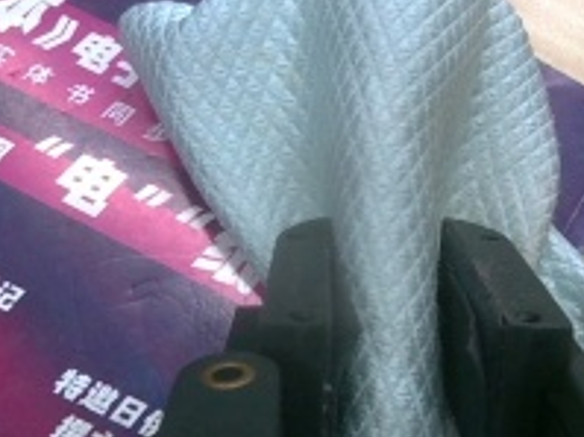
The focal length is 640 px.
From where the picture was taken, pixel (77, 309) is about 116mm away.
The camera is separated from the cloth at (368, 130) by 87mm.
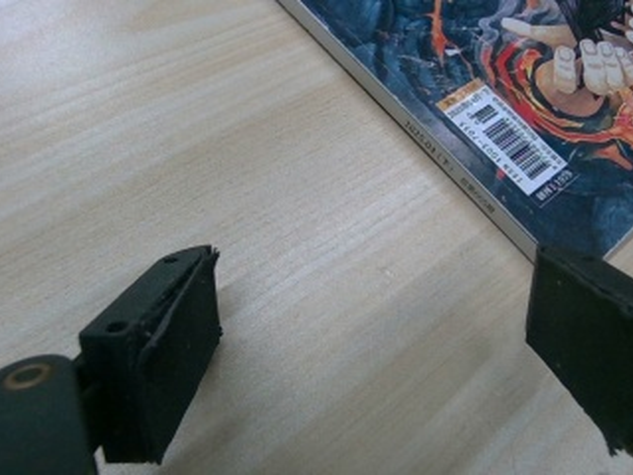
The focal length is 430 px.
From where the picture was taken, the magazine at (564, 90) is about 139mm away.
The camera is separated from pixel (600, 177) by 127mm.
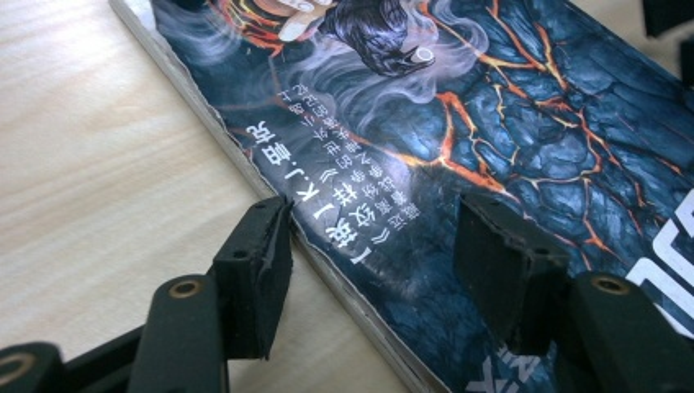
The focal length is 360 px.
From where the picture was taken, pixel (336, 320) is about 102mm away.
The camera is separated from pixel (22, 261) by 98mm.
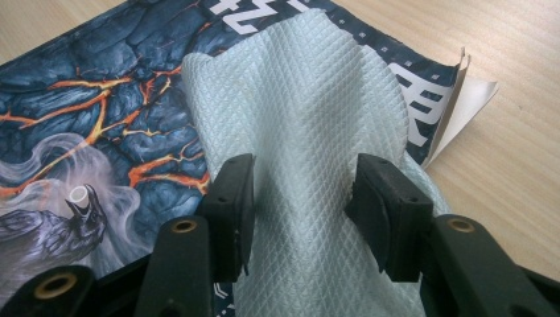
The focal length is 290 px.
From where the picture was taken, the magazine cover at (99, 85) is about 142mm away.
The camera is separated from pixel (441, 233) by 61mm.
